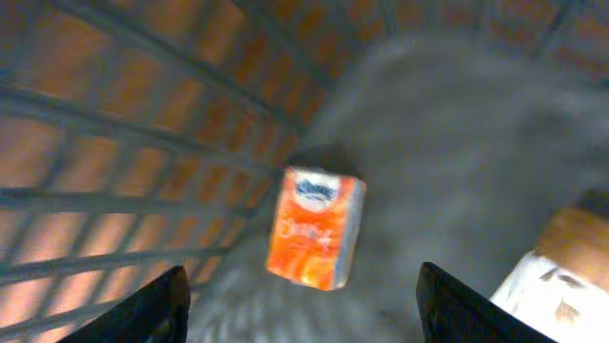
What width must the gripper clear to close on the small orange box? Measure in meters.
0.056
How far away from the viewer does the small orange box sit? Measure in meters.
0.204
